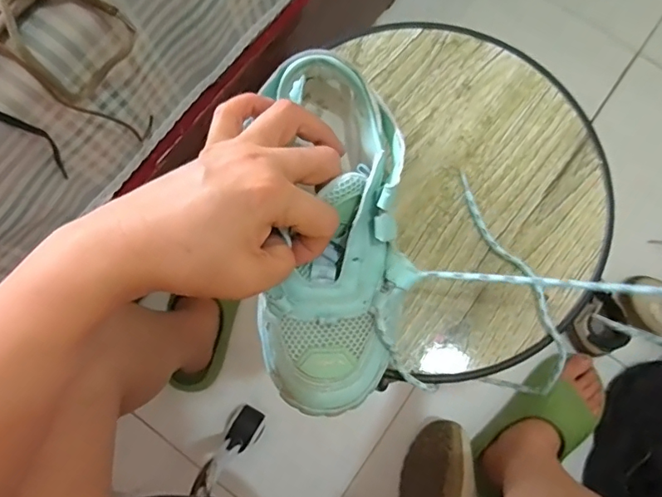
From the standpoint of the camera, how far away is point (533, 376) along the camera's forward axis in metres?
0.74

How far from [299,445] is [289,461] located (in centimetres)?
2.8

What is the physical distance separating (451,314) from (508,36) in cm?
73.1

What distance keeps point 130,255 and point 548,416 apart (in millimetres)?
648

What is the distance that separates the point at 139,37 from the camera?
413 mm

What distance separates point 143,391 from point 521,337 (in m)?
0.33

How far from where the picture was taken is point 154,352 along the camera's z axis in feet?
1.54

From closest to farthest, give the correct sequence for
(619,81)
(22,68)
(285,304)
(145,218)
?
1. (145,218)
2. (285,304)
3. (22,68)
4. (619,81)

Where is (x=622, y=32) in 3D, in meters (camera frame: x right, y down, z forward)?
(0.531, -0.393, 0.889)

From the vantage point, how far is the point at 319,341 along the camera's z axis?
0.29 m

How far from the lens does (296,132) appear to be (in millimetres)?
283

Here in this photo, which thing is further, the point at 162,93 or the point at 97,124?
the point at 162,93

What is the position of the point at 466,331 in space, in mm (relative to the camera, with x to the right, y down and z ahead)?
(98, 60, 354)

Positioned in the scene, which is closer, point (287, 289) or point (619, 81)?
point (287, 289)

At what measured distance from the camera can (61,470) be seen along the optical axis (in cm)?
31.1

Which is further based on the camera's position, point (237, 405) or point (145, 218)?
point (237, 405)

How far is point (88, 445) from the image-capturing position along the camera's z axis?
329mm

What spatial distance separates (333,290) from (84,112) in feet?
0.93

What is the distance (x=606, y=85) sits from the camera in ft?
2.85

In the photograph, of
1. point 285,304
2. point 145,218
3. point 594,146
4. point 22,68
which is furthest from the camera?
point 594,146

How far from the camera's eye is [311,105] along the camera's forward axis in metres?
0.35

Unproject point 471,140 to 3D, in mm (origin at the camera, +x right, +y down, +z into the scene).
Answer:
(111, -86, 385)

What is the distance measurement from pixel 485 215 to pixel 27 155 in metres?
0.37
